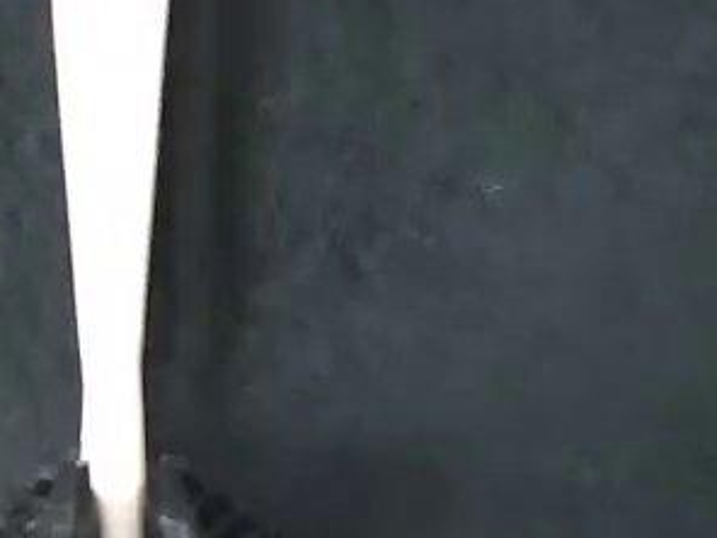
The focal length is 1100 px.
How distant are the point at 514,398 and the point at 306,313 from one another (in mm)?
28

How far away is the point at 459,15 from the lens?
124 millimetres

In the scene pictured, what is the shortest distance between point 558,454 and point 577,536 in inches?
0.48

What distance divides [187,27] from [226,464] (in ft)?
0.17

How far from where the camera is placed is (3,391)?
0.12m

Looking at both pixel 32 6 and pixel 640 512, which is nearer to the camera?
pixel 32 6

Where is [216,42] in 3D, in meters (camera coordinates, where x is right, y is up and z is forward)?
(-0.015, 0.024, 0.119)

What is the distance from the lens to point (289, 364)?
0.13 meters

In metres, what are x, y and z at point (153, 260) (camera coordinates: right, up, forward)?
(-0.023, 0.001, 0.124)

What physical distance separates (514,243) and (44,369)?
0.06 m

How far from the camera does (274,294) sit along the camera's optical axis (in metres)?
0.13

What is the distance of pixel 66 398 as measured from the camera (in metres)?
0.13

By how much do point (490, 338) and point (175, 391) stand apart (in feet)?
0.12

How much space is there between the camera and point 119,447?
0.396 ft

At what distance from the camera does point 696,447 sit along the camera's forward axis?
0.473 feet

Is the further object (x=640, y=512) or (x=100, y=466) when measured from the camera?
(x=640, y=512)

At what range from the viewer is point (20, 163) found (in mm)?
118

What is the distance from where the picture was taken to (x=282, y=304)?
0.13m

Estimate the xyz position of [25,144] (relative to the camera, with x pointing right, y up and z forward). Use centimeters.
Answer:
(-3.6, 1.4, 11.8)

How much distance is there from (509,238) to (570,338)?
15 millimetres

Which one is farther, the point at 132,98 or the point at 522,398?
the point at 522,398
